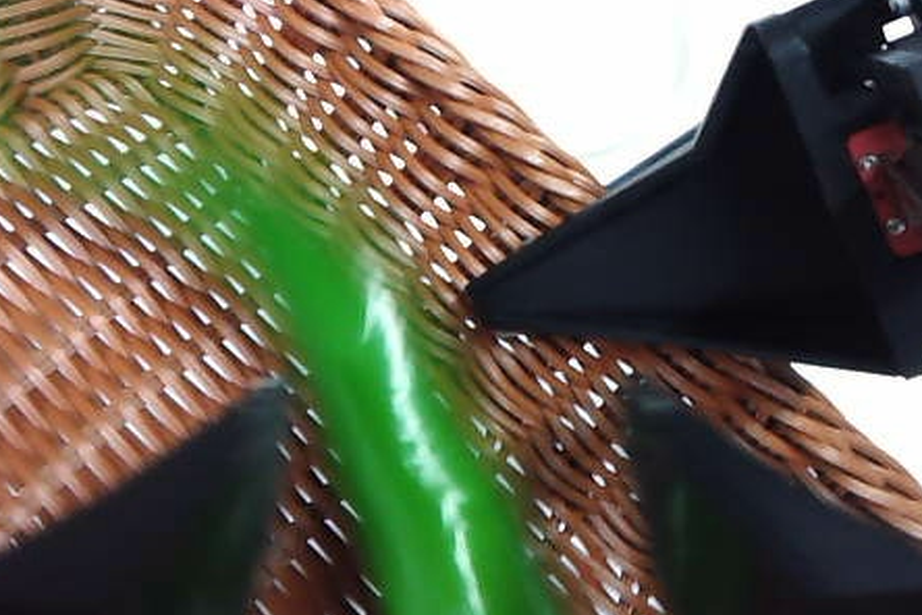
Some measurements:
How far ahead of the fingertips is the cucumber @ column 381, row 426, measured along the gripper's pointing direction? 0.09m from the fingertips.
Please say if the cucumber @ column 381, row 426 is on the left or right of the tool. Pretty sure it's left.
